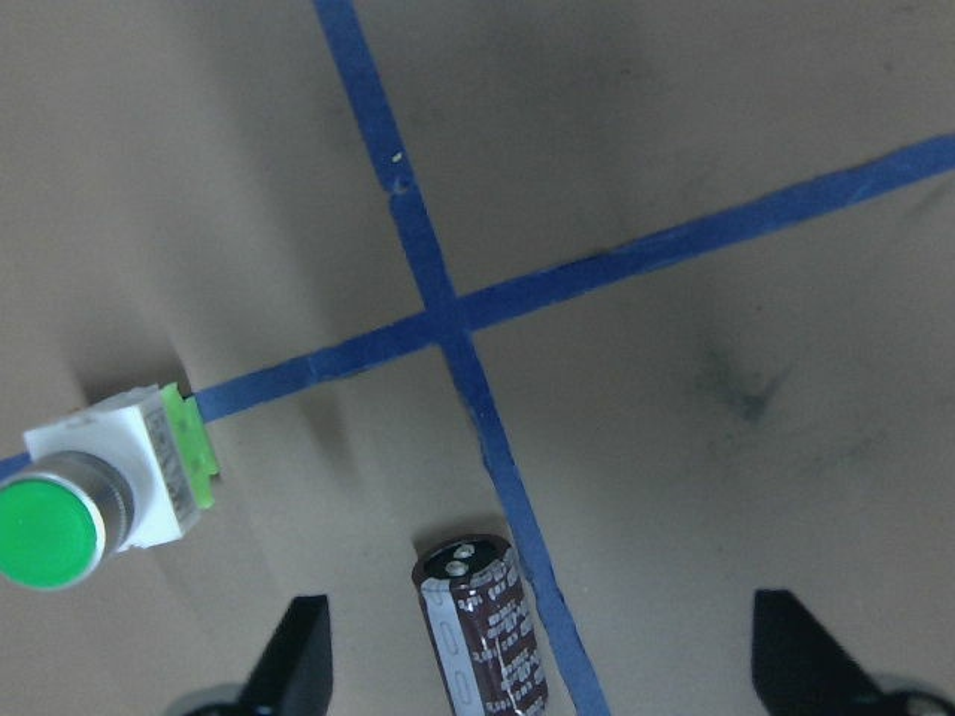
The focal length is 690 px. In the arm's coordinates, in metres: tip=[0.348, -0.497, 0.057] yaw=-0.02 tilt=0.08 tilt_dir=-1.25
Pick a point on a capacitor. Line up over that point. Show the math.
Capacitor: pixel (475, 607)
Spot straight below the gripper: (517, 515)
Gap right in the picture ~ -0.014 m
Gap up in the picture ~ -0.014 m
Picture right, in the arm's axes = (cos(yaw), sin(yaw)) = (cos(-0.02), sin(-0.02)) = (1.000, -0.020)
Picture up, in the arm's axes = (-sin(yaw), cos(yaw)) = (0.020, 1.000)
Move = gap right * picture right + gap up * picture up = -0.014 * (1.000, -0.020) + (-0.014) * (0.020, 1.000) = (-0.014, -0.014) m
New position = tip + move = (0.348, -0.497) + (-0.014, -0.014) = (0.334, -0.511) m
Length of the move = sqrt((-0.014)**2 + (-0.014)**2) = 0.01980 m
Lined up to begin with (within 0.02 m)? 0.01980 < 0.02, so yes
